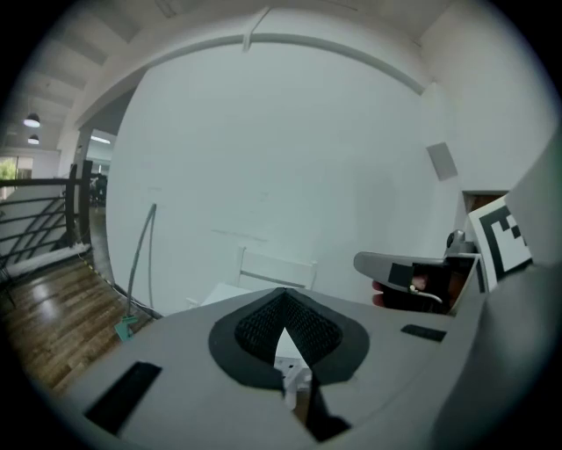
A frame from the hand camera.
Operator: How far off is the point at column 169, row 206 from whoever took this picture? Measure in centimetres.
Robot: approximately 57.0 cm
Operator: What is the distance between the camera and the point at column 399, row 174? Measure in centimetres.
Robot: approximately 52.3 cm
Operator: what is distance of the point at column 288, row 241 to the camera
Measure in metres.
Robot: approximately 0.577 m
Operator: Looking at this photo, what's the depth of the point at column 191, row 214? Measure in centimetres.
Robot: approximately 57.3 cm
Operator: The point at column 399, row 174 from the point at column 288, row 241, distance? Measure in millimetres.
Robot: approximately 659 mm
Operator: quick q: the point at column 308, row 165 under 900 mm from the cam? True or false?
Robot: true
